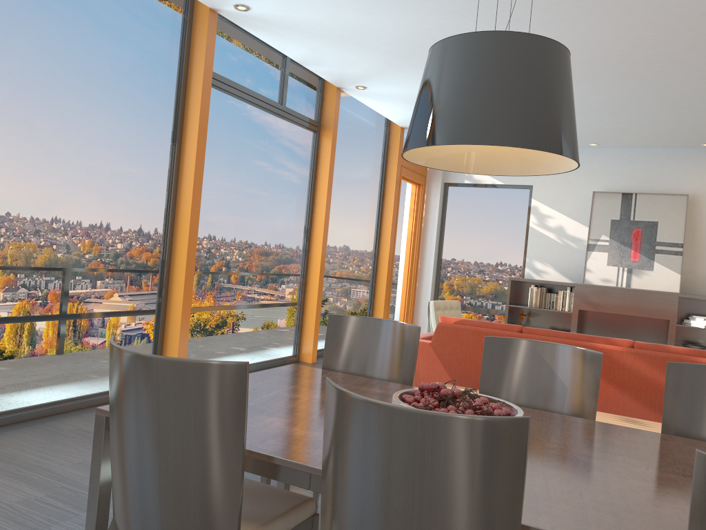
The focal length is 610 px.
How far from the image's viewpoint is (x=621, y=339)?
14.1ft

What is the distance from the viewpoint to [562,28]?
15.4 ft

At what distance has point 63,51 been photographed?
4.01 m

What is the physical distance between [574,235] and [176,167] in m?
6.16

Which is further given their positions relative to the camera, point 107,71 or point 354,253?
point 354,253

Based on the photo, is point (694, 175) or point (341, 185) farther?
point (694, 175)

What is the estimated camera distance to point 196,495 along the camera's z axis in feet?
5.08

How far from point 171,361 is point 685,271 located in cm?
843

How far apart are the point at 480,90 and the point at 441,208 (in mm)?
8206

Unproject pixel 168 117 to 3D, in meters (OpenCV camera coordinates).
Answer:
(-1.48, -1.14, 4.90)

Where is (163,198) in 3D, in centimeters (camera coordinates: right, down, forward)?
(-153, -49, 492)

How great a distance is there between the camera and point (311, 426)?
1.93 m

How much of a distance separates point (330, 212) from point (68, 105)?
148 inches

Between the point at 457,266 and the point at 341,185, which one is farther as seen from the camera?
the point at 457,266

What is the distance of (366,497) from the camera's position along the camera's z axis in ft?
4.21

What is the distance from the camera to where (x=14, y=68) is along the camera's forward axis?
3.72m

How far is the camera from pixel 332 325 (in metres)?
2.97

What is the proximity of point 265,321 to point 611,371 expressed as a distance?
11.3 ft

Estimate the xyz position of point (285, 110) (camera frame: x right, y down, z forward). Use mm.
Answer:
(-702, -1538, 6321)

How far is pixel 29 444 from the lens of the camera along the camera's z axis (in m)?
3.53

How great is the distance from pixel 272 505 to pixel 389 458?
0.78m

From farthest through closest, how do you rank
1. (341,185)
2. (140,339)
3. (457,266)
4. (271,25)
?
1. (457,266)
2. (341,185)
3. (271,25)
4. (140,339)

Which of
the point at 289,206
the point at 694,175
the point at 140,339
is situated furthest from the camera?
the point at 694,175
